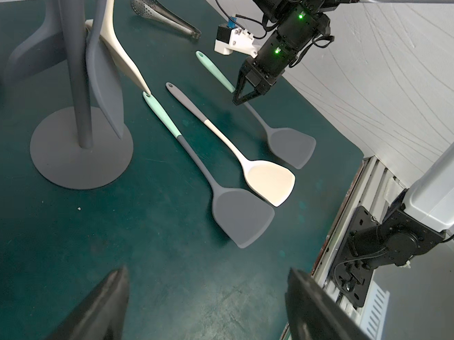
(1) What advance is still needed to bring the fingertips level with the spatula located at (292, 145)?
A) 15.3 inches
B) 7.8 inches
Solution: A)
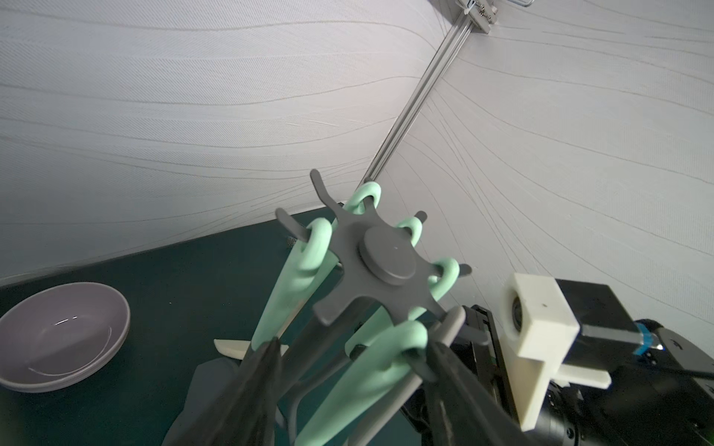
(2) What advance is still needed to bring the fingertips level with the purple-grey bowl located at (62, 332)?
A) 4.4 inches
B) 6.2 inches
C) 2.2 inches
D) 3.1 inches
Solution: B)
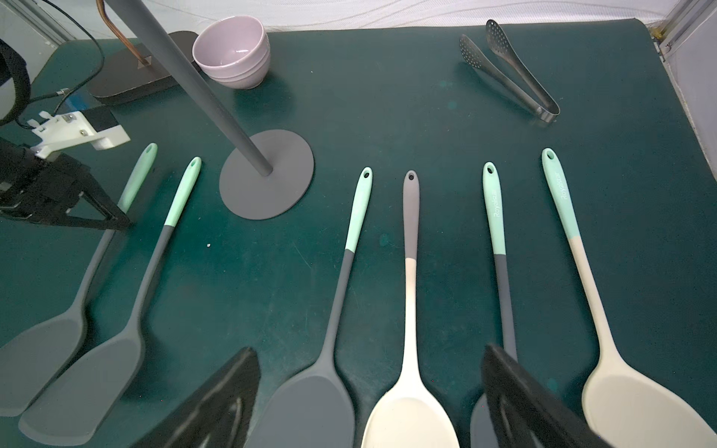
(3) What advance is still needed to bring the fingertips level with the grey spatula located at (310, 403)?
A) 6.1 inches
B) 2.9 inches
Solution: B)
